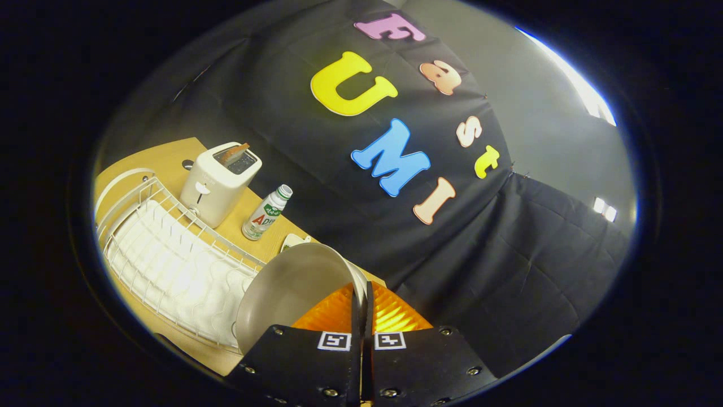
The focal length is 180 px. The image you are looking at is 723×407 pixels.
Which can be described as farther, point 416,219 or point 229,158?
point 416,219

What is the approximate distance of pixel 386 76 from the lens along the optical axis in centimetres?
60.4

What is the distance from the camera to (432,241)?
1109 mm

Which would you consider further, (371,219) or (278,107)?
(371,219)

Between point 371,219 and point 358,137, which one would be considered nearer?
point 358,137

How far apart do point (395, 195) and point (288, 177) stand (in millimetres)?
518

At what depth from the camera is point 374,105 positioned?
671 millimetres

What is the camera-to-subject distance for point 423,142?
2.699 feet

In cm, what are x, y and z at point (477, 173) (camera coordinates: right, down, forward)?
(71.2, -27.6, 100.8)

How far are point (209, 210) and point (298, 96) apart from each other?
1.910ft

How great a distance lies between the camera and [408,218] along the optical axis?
1002 mm

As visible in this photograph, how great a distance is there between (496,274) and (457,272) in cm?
25.6

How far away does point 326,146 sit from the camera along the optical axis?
0.706 m

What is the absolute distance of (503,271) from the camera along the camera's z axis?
79.2 cm

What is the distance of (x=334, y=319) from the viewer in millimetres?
86

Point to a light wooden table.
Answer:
(164,155)

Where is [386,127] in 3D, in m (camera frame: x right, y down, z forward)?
(0.088, -0.422, 0.736)

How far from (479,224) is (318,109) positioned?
3.872ft

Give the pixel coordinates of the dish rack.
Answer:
(169,254)

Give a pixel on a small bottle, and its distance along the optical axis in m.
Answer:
(265, 213), 0.384 m

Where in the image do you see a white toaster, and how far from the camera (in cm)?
(217, 183), 26.3 cm
